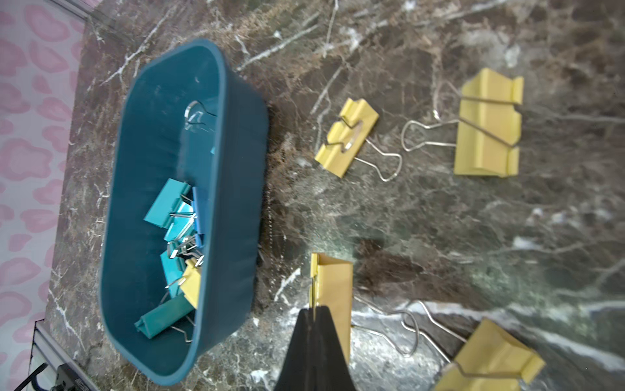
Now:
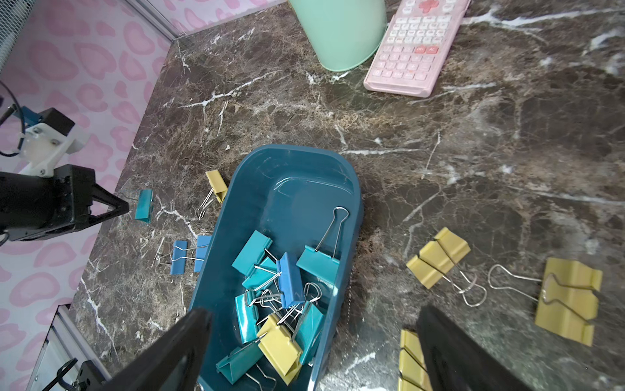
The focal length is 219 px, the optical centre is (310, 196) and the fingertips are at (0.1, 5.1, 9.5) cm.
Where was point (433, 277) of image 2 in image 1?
[341, 162]
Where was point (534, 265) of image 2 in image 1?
[450, 106]
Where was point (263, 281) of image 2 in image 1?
[183, 228]
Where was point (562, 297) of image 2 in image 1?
[470, 116]
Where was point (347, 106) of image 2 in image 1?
[244, 9]
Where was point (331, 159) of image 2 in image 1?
[202, 49]
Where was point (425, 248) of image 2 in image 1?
[332, 133]
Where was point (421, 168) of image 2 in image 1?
[321, 45]
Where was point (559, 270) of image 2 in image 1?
[469, 89]
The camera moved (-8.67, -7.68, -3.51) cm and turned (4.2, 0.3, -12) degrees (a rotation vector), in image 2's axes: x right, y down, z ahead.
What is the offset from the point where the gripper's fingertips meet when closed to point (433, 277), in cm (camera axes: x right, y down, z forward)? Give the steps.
Same point in image 1: (341, 162)
Lens distortion: small, but non-square pixels can throw off triangulation
Depth by eye ≈ 19.5 cm
Right of the camera ≈ 11.0 cm
Down from the camera ≈ 6.7 cm
From the fingertips = (right, down, depth) − fingertips = (11.0, 6.7, 19.5) − (0.1, 5.1, 9.5) = (10.9, 1.6, 10.0) cm
Would closing now pinch that exact spot? no
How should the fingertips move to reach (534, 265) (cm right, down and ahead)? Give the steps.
Same point in image 1: (450, 106)
Lens distortion: small, but non-square pixels can throw off triangulation
Depth by eye ≈ 18.0 cm
Right of the camera ≈ 18.5 cm
Down from the camera ≈ 5.3 cm
From the fingertips = (right, down, depth) − fingertips = (18.5, 5.3, 18.0) − (0.1, 5.1, 9.5) = (18.4, 0.2, 8.5) cm
Would closing now pinch that exact spot? no
